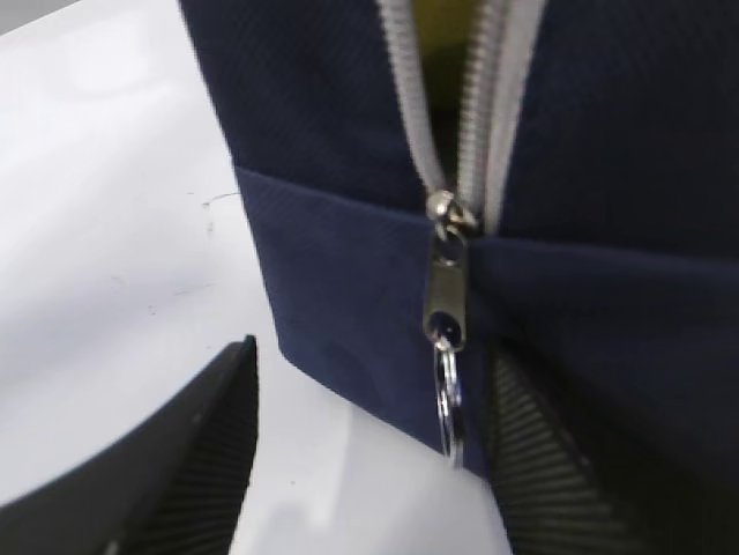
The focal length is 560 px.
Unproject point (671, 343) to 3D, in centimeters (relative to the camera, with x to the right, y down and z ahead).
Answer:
(4.6, 1.3, 8.7)

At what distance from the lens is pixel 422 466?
0.515 ft

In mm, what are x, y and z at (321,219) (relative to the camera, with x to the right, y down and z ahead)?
(-10, -7, 108)

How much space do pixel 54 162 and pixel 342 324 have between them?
264mm

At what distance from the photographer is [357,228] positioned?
0.104 meters

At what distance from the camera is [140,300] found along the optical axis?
8.87 inches

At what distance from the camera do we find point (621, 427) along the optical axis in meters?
0.100

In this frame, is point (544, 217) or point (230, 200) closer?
point (544, 217)

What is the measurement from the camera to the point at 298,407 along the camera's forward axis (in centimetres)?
17.7

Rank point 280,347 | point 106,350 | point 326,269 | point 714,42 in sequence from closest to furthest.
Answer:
point 714,42 → point 326,269 → point 280,347 → point 106,350

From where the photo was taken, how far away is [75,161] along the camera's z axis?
1.040ft

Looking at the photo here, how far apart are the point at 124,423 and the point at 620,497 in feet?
0.532

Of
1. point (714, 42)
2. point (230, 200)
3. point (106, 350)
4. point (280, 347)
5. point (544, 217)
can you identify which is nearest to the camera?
point (714, 42)

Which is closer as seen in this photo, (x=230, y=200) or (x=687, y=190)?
(x=687, y=190)

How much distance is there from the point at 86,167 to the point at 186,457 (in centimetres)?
27.8

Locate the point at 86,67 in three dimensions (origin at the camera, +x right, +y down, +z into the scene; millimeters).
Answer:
(-213, -140, 426)

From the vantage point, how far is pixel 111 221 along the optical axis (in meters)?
0.268

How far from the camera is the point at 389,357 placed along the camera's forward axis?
0.130m

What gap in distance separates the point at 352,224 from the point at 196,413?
0.136 ft

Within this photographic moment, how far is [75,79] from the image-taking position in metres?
0.410

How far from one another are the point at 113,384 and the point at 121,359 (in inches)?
0.42

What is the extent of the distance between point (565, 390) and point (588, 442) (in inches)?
0.66

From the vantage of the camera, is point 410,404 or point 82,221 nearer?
point 410,404
